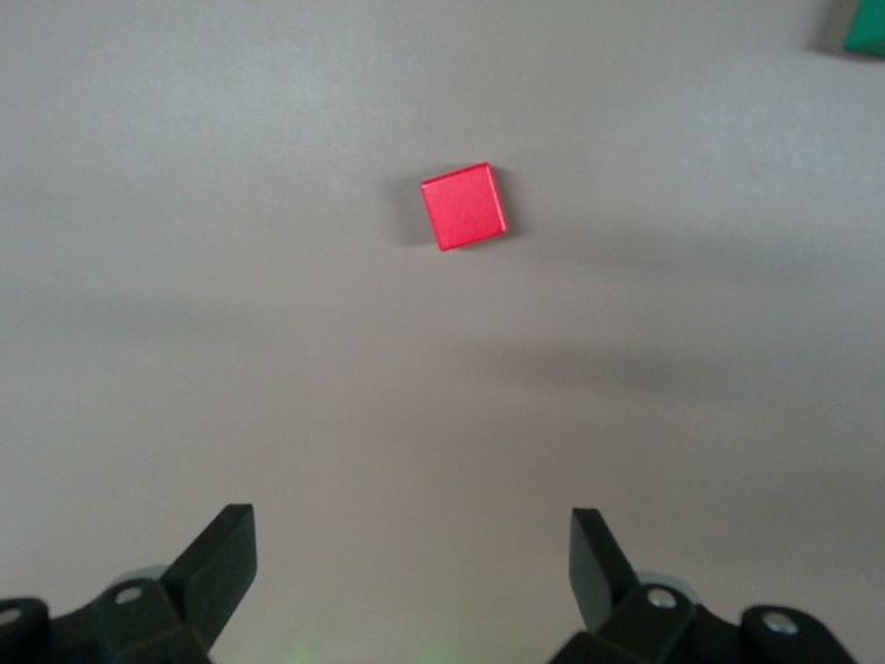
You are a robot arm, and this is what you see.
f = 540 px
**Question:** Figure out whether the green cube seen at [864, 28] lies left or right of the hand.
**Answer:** right

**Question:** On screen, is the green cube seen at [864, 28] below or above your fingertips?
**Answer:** Above.

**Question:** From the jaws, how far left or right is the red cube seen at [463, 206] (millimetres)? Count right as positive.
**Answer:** 22

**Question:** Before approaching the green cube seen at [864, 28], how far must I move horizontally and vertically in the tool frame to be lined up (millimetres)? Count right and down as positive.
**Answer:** [293, -254]

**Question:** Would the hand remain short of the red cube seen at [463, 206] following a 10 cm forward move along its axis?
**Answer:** Yep.

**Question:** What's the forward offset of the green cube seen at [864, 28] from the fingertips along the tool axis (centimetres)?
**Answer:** 22.2

